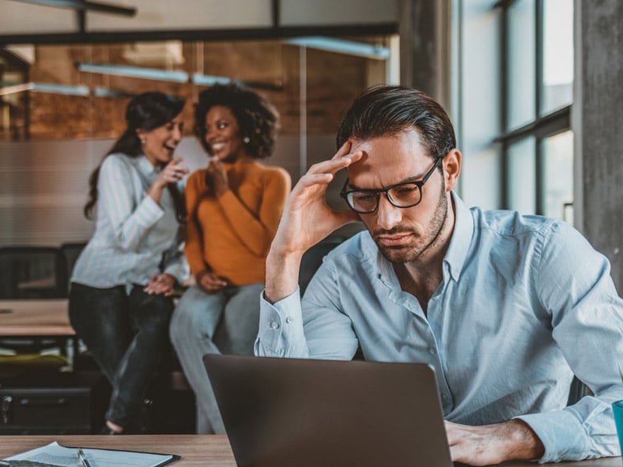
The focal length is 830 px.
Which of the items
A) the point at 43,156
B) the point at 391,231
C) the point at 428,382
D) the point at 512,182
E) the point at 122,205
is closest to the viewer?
the point at 428,382

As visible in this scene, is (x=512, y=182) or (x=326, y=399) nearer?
(x=326, y=399)

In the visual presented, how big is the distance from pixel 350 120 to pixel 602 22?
113 centimetres

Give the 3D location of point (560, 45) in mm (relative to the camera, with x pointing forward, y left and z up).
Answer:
(4018, -1172, 885)

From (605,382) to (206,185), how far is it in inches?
85.1

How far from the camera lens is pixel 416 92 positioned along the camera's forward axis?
1695mm

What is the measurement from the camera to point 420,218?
164 cm

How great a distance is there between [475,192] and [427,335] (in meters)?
3.99

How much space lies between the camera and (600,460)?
136 centimetres

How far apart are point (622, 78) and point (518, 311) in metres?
0.98

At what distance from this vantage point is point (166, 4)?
7424 mm

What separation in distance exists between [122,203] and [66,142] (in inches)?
168

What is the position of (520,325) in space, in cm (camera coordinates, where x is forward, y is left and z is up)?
(163, -41, -18)

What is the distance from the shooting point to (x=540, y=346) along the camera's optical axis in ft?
5.40

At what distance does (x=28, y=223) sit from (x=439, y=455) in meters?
6.98

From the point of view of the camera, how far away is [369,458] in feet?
3.83

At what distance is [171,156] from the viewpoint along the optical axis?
3630 mm

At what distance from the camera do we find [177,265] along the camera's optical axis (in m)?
3.63

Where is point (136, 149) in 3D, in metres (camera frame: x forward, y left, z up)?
(3.55, 0.74, 0.36)

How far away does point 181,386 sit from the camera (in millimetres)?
3701

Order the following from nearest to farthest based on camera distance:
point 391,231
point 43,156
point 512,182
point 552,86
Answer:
point 391,231
point 552,86
point 512,182
point 43,156

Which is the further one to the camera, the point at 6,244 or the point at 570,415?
the point at 6,244

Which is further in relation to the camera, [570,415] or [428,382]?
[570,415]
